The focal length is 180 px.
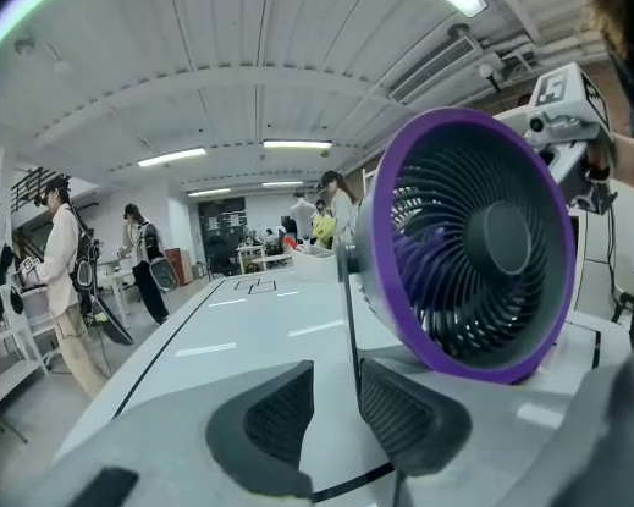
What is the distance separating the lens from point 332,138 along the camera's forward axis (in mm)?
3655

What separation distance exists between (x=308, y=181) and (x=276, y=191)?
0.97 metres

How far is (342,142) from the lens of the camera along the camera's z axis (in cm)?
393.8

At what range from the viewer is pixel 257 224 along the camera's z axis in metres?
5.07

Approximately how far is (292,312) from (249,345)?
4.10 inches

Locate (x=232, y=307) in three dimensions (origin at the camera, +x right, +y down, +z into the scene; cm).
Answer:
(-17.6, 10.8, 35.9)

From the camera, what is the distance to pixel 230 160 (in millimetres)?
4045

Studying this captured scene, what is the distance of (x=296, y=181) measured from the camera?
5.27 meters

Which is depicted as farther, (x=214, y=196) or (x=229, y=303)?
(x=214, y=196)

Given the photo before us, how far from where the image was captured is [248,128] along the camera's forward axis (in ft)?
9.74

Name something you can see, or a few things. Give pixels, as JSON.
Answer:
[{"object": "fan", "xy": [470, 242]}]

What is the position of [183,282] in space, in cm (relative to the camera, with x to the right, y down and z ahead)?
(-336.8, 67.7, 415.7)

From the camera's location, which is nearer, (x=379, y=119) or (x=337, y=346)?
(x=337, y=346)

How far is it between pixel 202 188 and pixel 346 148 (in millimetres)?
4099

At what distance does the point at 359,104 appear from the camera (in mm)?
2244

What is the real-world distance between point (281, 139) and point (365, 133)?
5.999ft

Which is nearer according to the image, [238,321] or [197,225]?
[238,321]

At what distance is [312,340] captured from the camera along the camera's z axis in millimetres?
222
